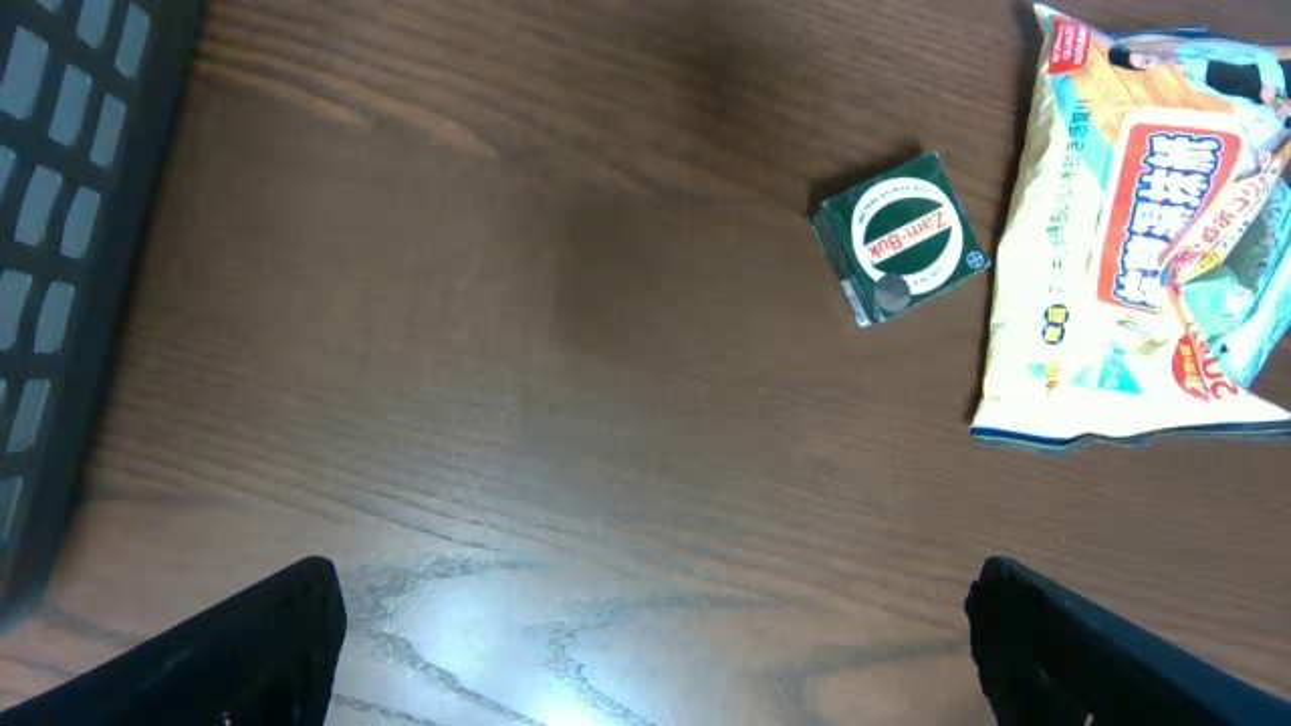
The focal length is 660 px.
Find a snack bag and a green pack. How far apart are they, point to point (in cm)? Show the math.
Snack bag: pixel (1140, 313), depth ≈ 29.6 cm
Green pack: pixel (894, 230), depth ≈ 30.4 cm
Gap across the image ≈ 11.7 cm
Depth gap = 30.4 − 29.6 = 0.8 cm
Straight-line distance = √(gap across the image² + depth gap²) = √(11.7² + 0.8²) = 11.7 cm
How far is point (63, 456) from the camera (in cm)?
26.0
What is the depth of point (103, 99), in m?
0.235
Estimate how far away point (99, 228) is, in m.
0.250
